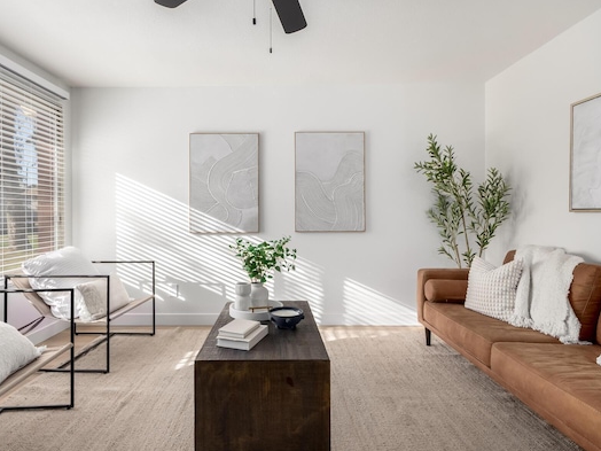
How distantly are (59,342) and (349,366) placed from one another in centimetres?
265

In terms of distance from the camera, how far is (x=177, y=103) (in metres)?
4.58

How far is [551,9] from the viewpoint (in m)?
3.00

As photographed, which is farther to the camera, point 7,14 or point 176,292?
point 176,292

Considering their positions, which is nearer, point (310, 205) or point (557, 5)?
point (557, 5)

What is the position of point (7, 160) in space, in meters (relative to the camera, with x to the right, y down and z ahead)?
(-2.44, -0.54, 3.56)

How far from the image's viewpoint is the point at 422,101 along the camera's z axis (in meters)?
4.64

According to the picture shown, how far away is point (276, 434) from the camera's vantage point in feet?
6.75

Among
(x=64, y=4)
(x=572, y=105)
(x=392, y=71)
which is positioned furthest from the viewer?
(x=392, y=71)

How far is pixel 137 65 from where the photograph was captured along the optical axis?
391cm

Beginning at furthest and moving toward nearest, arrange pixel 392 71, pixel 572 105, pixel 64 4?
pixel 392 71, pixel 572 105, pixel 64 4

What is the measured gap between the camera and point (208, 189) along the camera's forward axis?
456cm

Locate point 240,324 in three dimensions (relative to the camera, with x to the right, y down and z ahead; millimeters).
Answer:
(-322, 525, 2337)

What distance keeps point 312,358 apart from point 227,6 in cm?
225

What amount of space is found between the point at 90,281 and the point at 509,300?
318 cm

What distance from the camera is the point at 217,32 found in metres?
3.25

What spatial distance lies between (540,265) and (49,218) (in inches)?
169

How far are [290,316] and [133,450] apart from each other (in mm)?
1053

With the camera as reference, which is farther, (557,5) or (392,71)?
(392,71)

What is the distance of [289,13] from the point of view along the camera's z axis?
2.37 m

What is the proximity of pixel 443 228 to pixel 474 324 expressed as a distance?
1.74 m

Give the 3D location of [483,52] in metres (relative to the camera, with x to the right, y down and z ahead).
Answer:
(1.54, -1.46, 3.78)

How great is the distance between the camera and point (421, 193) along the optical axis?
4638 millimetres
